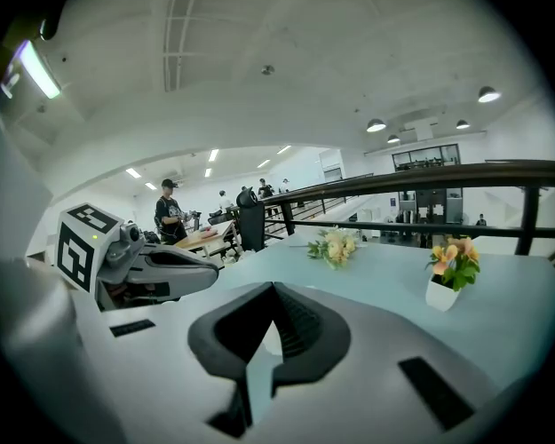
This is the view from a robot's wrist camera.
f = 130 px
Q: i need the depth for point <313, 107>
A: 2665mm
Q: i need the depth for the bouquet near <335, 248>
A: 423mm
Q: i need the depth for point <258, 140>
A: 2700mm
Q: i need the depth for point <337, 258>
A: 419mm
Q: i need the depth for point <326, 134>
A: 3473mm
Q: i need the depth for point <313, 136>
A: 3322mm
